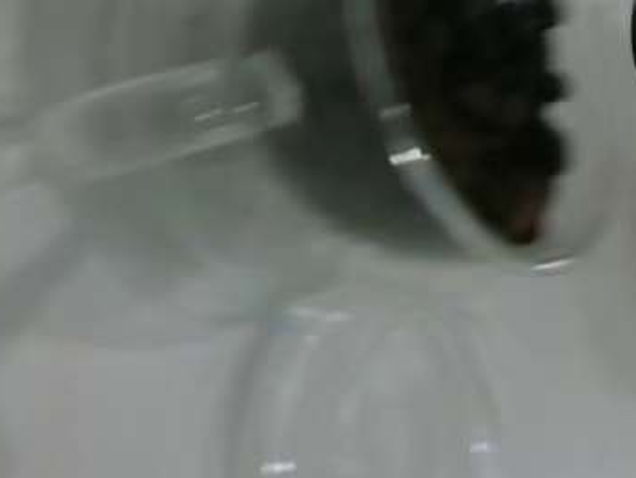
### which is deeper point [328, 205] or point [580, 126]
point [580, 126]

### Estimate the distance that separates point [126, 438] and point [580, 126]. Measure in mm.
212

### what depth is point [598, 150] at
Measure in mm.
387

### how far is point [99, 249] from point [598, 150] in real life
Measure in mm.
214

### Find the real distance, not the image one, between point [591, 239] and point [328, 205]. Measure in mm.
190

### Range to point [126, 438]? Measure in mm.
231

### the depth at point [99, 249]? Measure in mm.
232

